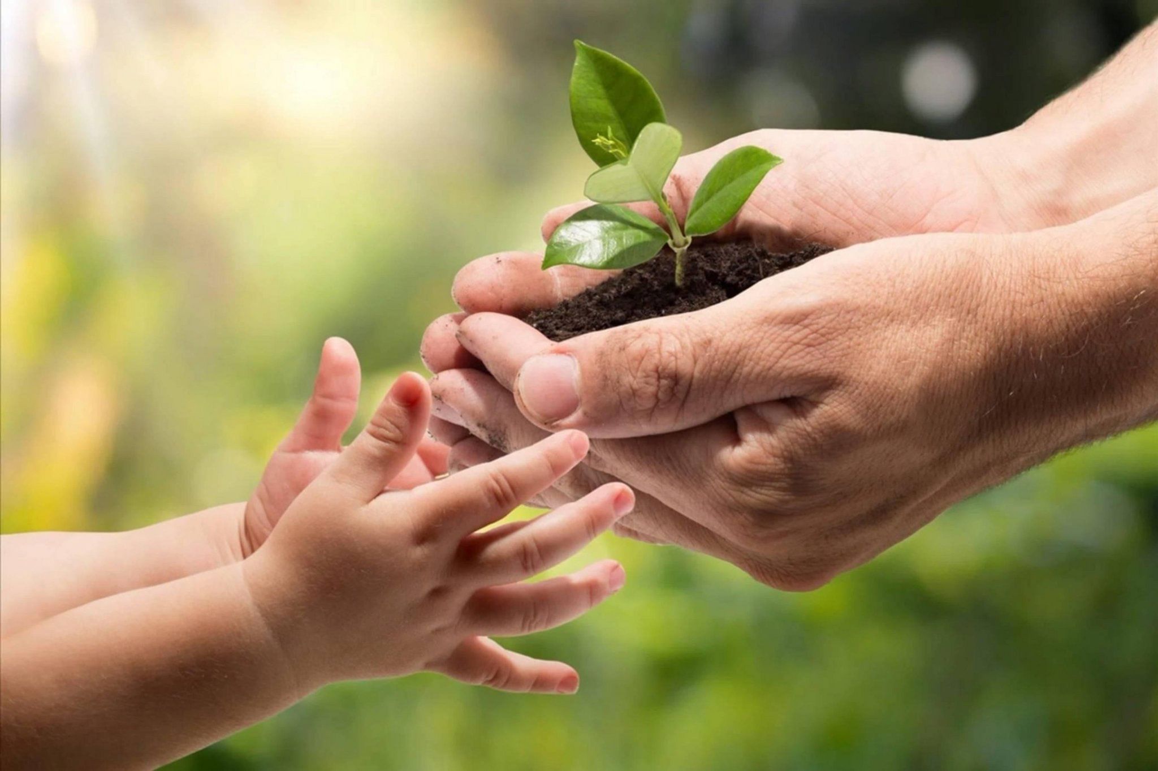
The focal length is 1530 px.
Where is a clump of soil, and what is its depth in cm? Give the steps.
Pixel: (662, 292)
Endpoints: (531, 324), (829, 248)
Apparent size = √((829 − 531)² + (324 − 248)²) = 308 px
True size ≈ 8.5 cm
Depth = focal length × true size ÷ apparent size = 1530 × 8.5 ÷ 308 = 42.2 cm
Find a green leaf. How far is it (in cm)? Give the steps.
Pixel: (605, 238)
Endpoints: (547, 244), (666, 233)
Apparent size = √((666 − 547)² + (244 − 233)²) = 120 px
True size ≈ 3.1 cm
Depth = focal length × true size ÷ apparent size = 1530 × 3.1 ÷ 120 = 39.5 cm
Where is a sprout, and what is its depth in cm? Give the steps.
Pixel: (638, 172)
Endpoints: (578, 41), (682, 284)
Apparent size = √((682 − 578)² + (284 − 41)²) = 264 px
True size ≈ 7.0 cm
Depth = focal length × true size ÷ apparent size = 1530 × 7.0 ÷ 264 = 40.6 cm
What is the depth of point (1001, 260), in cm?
39.7
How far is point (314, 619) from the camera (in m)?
0.404
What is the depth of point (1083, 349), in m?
0.401
